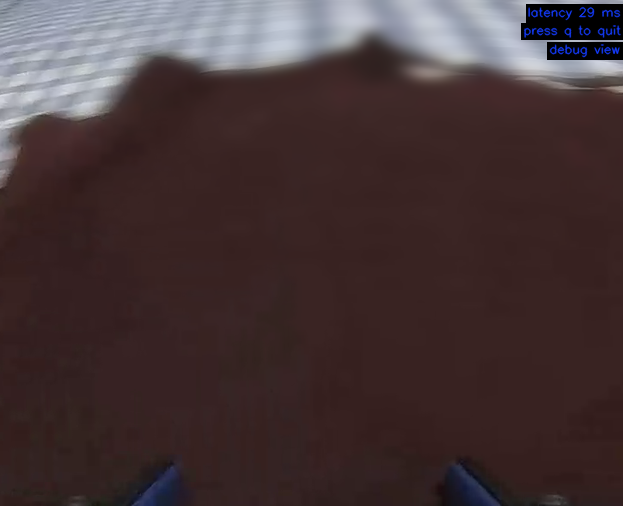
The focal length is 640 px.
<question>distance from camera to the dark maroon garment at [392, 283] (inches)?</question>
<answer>8.2 inches</answer>
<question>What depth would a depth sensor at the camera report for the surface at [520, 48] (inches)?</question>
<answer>17.7 inches</answer>
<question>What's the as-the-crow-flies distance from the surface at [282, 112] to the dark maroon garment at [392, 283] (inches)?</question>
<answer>5.1 inches</answer>
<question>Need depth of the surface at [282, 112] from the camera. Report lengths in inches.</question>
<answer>11.9 inches</answer>
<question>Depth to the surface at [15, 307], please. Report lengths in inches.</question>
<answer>8.0 inches</answer>
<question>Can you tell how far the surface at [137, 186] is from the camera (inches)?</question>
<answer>10.1 inches</answer>
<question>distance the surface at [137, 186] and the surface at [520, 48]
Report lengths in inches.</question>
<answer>12.8 inches</answer>
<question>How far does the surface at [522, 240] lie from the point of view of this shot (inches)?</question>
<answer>8.8 inches</answer>
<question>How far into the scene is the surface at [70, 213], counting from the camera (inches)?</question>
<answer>9.6 inches</answer>
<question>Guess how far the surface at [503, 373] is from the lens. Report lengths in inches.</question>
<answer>6.9 inches</answer>
